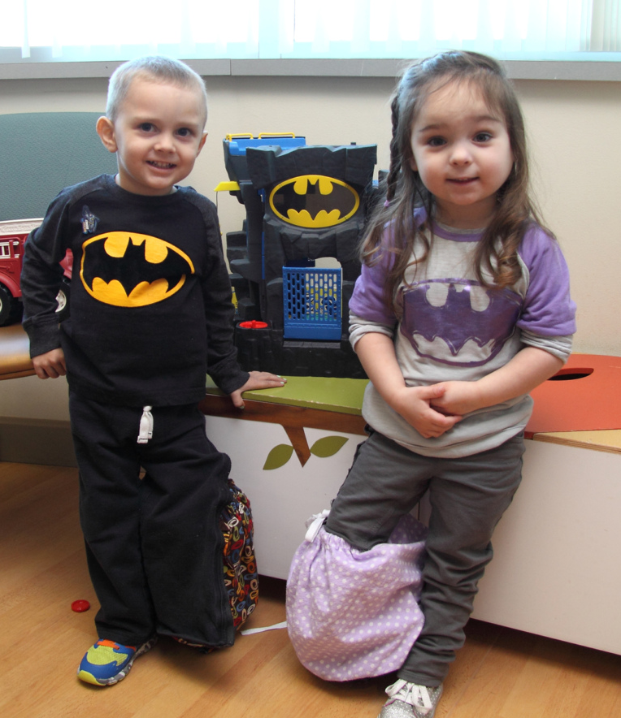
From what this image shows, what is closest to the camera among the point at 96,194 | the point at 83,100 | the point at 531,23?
the point at 96,194

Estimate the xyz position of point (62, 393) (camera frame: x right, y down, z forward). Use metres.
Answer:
(-0.61, 0.09, 1.70)

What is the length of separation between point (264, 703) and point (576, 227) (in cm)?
104

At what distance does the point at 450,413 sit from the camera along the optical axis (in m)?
0.86

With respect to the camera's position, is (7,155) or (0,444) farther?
(0,444)

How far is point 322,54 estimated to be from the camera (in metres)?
1.40

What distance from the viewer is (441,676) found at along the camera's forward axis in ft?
3.08

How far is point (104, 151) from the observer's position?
4.73 feet

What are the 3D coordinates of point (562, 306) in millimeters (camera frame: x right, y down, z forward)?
(308, -64, 835)

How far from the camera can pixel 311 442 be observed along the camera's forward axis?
41.7 inches

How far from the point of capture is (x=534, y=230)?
0.85 metres

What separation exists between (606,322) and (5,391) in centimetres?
143

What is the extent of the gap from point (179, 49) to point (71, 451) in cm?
97

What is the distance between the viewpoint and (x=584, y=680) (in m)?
1.01

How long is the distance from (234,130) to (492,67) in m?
0.79

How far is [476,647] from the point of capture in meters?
1.08

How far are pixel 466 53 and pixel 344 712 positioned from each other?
34.2 inches

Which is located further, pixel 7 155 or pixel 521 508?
pixel 7 155

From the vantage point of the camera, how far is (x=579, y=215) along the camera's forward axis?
1.36 metres

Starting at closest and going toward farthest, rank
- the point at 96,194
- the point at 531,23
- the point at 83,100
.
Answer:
1. the point at 96,194
2. the point at 531,23
3. the point at 83,100

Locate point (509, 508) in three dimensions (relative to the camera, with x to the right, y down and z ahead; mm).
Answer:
(282, 213, 971)

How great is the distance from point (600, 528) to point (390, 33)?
100 centimetres

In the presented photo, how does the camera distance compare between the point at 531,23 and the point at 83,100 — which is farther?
the point at 83,100
